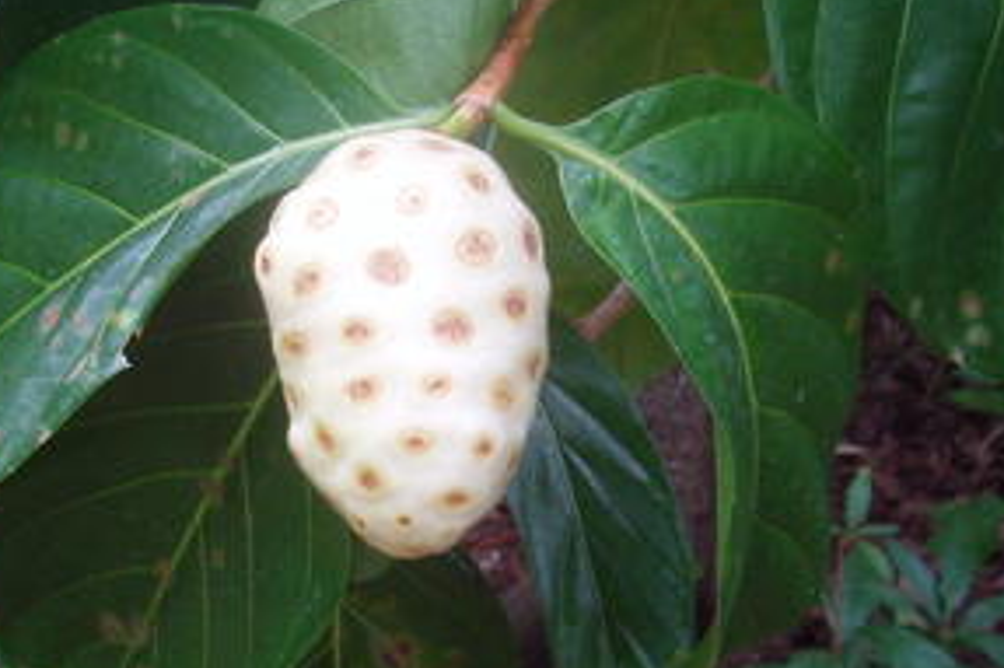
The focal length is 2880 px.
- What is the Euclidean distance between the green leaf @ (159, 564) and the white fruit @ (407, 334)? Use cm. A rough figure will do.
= 15
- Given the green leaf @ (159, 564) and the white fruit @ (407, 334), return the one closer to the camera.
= white fruit
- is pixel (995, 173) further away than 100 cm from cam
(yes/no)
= No.
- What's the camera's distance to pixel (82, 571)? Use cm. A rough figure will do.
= 74
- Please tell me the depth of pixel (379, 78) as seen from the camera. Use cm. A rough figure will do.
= 68
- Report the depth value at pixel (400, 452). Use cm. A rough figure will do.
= 61
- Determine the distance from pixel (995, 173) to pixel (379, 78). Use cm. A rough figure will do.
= 17
